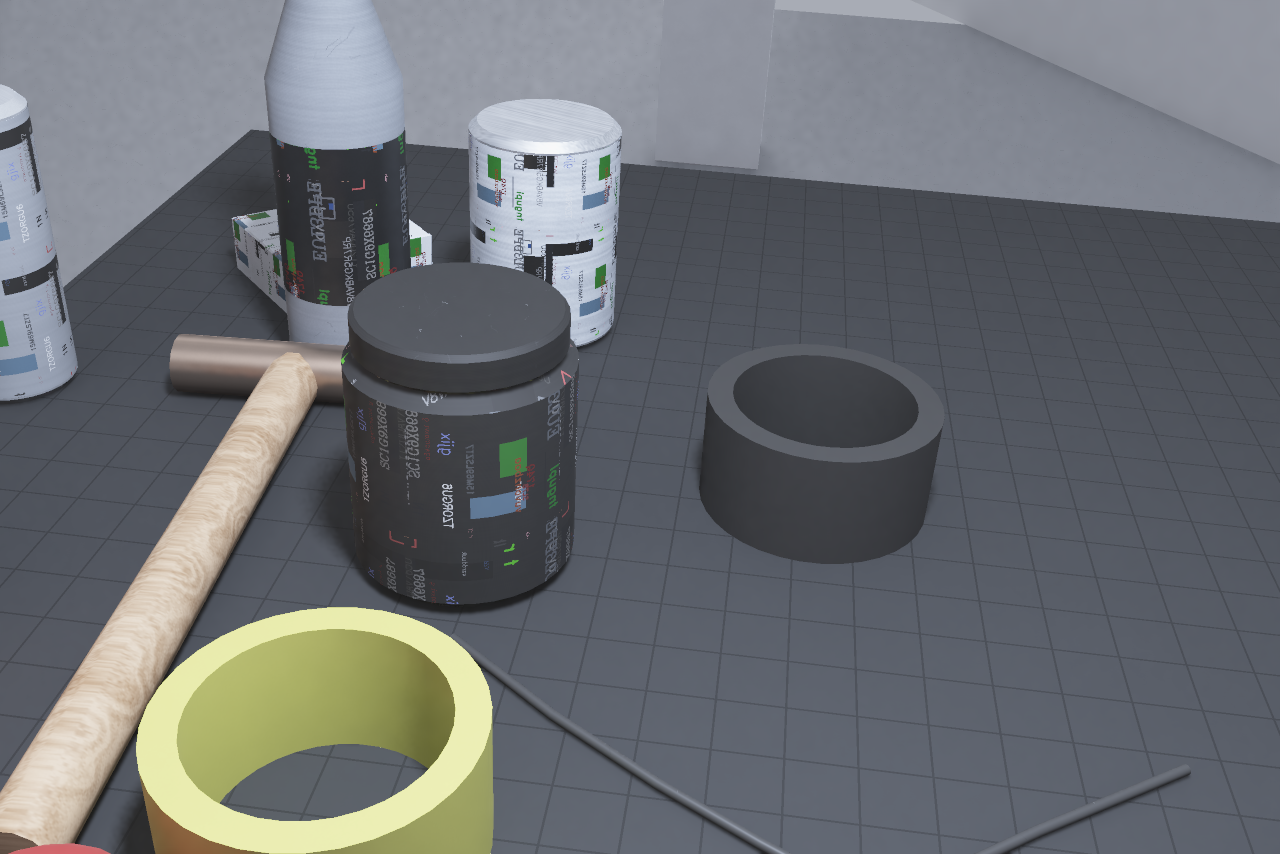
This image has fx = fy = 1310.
Of the hammer at <167, 580> and the can at <549, 201>, the one in front from the camera's view is the hammer.
The spot at pixel <477, 545> is at a depth of 0.468 metres.
In camera coordinates, the spot at pixel <303, 654> has a depth of 0.404 metres.
A string stretched from the spot at pixel <114, 553> to the can at <549, 201> would measure 0.248 metres.
